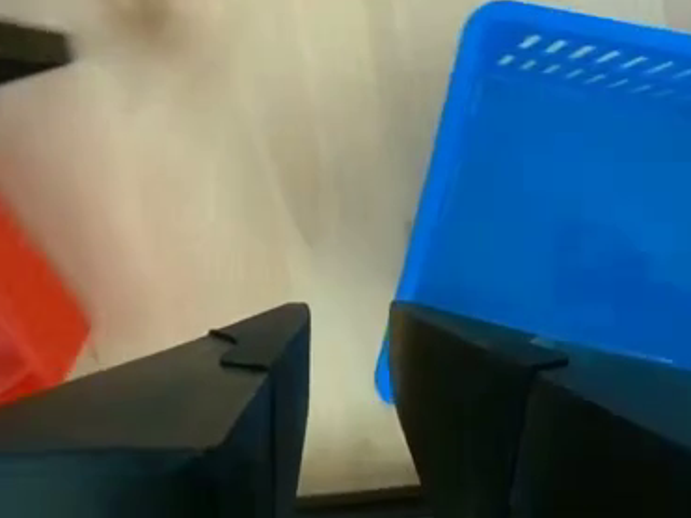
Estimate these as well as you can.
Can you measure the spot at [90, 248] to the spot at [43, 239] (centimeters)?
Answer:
It comes to 1.9 cm.
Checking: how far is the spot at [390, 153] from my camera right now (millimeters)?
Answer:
I'd estimate 218 mm.
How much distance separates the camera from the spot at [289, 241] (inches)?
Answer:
Estimated at 8.9 in.
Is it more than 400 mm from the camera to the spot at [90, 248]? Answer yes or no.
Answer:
No.
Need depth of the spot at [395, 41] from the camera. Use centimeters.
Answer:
Somewhere near 20.8 cm.
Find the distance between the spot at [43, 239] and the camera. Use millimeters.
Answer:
Roughly 226 mm from the viewpoint.
